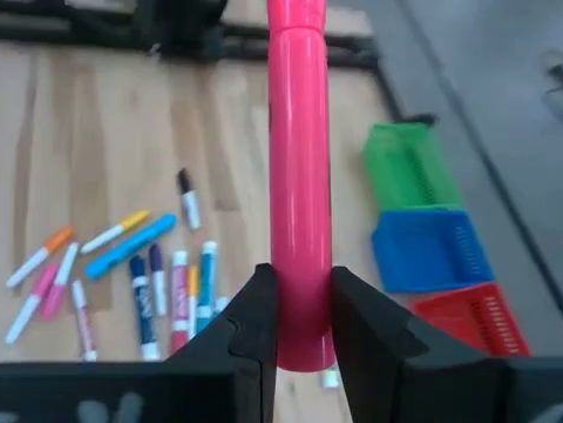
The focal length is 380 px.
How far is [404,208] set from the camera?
546 mm

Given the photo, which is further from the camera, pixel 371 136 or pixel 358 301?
pixel 371 136

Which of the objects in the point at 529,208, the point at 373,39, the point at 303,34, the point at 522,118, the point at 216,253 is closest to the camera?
the point at 303,34

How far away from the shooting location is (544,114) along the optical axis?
2.649 m

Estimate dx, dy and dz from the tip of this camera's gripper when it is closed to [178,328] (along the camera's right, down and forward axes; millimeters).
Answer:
(-119, 109, 303)

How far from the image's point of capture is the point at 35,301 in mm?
384

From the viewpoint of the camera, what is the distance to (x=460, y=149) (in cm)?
217.2

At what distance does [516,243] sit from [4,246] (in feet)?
7.093

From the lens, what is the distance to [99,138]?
504mm

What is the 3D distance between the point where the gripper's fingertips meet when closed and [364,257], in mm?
462

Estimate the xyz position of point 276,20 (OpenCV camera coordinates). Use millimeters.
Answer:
(-2, -55, 111)

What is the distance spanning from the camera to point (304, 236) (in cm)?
10.2

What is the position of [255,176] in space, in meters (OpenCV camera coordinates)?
(-0.039, -0.051, 0.558)

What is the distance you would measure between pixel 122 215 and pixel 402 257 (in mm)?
399

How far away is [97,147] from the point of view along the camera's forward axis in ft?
1.634

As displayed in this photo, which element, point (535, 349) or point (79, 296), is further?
point (535, 349)

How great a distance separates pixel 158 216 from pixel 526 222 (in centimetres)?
215.3

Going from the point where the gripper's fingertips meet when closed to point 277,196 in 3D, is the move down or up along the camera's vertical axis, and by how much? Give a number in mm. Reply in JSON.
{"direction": "up", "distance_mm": 23}

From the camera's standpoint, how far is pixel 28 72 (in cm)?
51.5

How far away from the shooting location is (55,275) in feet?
1.326

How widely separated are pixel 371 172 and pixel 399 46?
7.148ft

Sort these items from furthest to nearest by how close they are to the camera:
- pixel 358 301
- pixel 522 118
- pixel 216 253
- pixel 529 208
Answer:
pixel 522 118 > pixel 529 208 > pixel 216 253 > pixel 358 301

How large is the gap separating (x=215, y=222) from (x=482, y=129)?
2302mm

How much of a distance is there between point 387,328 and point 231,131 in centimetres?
54.3

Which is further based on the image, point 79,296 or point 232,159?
point 232,159

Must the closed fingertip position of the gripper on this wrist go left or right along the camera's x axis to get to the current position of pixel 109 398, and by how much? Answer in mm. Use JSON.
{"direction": "left", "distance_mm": 23}

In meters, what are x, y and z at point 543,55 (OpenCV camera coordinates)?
(2.055, -1.220, 3.049)
